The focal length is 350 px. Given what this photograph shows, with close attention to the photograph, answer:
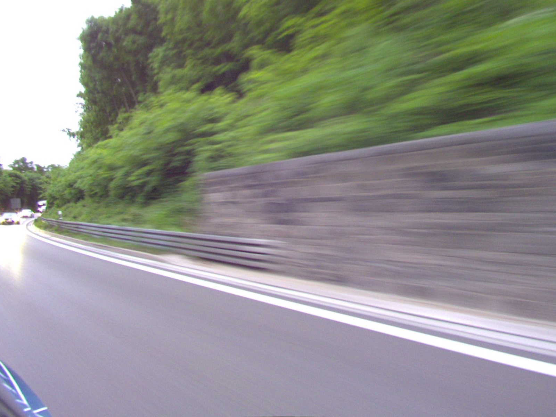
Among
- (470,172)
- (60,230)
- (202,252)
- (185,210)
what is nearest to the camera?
(470,172)

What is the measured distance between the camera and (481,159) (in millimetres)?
5011

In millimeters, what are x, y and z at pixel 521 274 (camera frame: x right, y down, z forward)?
(3280, 869, 4593)

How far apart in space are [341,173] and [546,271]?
11.6ft

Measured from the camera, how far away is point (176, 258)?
10817 millimetres

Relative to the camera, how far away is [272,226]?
26.3 feet

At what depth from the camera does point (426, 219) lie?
5516mm

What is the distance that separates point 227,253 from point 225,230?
68cm

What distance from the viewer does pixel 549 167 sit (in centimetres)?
443

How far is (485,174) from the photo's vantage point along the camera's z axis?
16.4ft

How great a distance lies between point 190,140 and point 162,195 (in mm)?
3979

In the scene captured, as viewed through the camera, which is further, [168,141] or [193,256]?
[168,141]

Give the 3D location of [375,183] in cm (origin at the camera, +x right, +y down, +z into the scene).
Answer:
(175, -44, 617)

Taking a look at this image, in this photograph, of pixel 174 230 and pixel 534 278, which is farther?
pixel 174 230

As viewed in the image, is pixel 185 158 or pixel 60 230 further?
pixel 60 230

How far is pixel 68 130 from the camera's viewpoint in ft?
230

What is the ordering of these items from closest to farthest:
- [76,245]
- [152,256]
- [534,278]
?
1. [534,278]
2. [152,256]
3. [76,245]

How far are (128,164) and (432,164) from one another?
19.4 meters

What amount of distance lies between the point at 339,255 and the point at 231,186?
3.90 metres

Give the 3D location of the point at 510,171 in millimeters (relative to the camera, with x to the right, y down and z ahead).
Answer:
(3237, -496, 4748)

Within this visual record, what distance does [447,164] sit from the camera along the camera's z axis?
210 inches

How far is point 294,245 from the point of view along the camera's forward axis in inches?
293

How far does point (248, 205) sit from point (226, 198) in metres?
1.02
